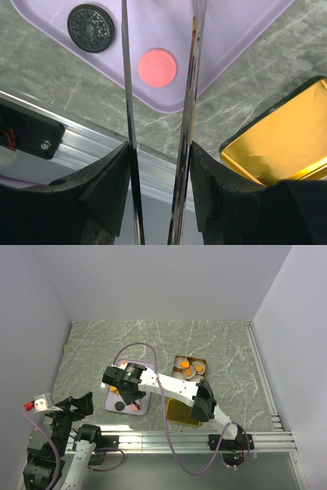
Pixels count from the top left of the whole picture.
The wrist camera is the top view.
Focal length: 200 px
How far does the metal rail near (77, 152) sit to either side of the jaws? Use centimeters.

13.4 centimetres left

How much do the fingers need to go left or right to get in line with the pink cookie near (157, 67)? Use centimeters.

0.7 centimetres left

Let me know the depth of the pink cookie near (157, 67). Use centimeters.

23.0 centimetres

